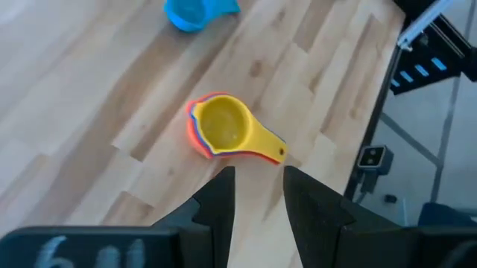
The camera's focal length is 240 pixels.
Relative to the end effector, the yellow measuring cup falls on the left.
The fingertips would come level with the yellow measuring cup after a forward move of eight inches.
